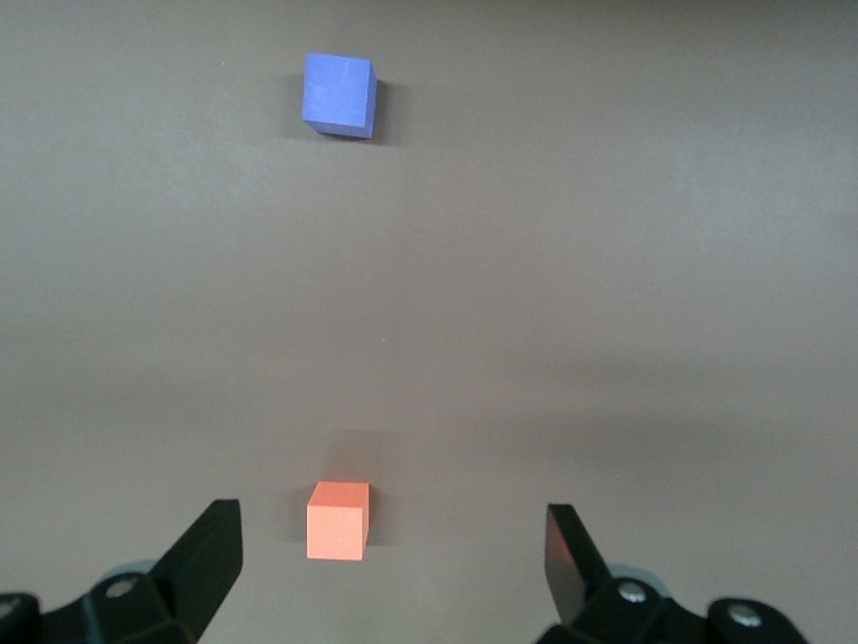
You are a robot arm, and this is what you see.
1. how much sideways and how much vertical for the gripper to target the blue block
left: 2.8 inches, then up: 9.6 inches
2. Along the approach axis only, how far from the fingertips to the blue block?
roughly 13.7 inches
